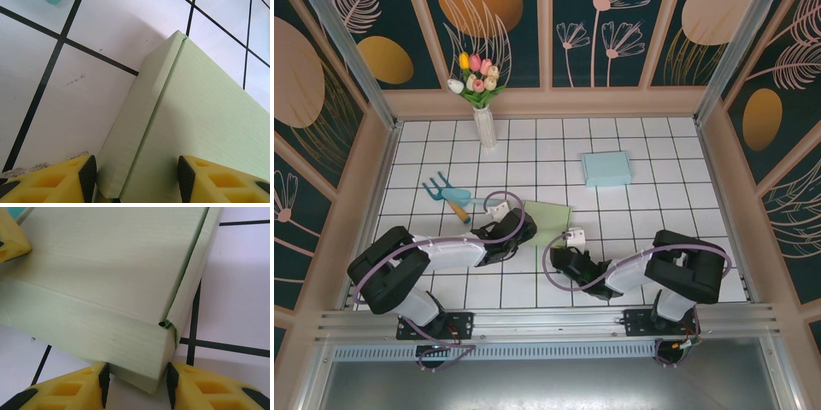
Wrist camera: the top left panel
The horizontal and vertical correction to target the box at (202, 118) is 4.1 cm to the right and 1.7 cm up.
The depth of the box at (202, 118) is 10.4 cm.
